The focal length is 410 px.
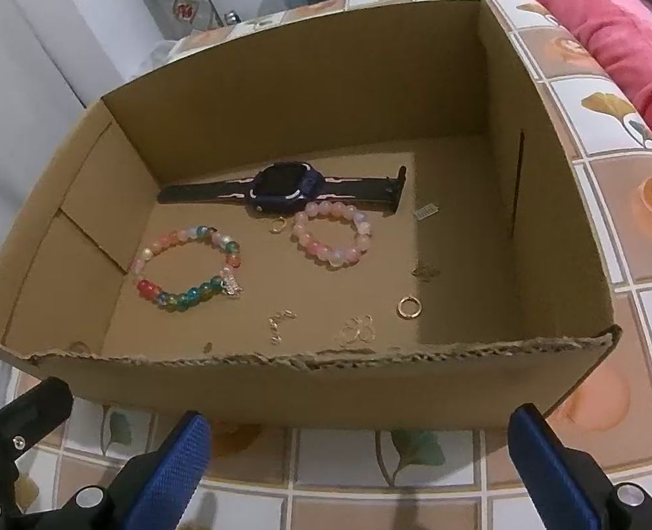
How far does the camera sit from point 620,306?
0.18 m

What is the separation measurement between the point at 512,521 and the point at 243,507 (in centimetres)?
13.8

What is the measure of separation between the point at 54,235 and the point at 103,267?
5.4 cm

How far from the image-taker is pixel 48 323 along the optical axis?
22.7 centimetres

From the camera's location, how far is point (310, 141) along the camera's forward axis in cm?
30.9

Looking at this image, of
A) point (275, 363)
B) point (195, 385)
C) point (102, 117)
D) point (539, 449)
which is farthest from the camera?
point (102, 117)

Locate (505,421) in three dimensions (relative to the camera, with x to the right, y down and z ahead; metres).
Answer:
(0.079, 0.068, 0.157)

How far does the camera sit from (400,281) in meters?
0.23

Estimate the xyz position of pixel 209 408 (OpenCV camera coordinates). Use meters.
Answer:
(-0.056, 0.066, 0.178)

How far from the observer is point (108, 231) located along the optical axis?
0.956 feet

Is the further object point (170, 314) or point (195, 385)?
point (170, 314)

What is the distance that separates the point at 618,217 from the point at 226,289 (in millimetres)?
257

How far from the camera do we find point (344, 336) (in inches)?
8.73

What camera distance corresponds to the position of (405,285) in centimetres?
22.8

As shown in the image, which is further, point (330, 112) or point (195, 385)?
point (330, 112)

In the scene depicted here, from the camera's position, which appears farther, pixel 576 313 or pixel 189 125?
pixel 189 125

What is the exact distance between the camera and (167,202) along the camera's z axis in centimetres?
34.3

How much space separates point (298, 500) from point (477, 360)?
0.14 metres

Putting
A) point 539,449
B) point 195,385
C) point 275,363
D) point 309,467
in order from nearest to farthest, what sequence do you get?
point 539,449, point 275,363, point 195,385, point 309,467

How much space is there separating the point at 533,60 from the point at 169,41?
176.6cm

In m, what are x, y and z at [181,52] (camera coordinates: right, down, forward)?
(-0.245, -0.360, 0.583)

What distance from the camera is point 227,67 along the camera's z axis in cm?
26.0

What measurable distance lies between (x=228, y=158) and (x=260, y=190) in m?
0.07
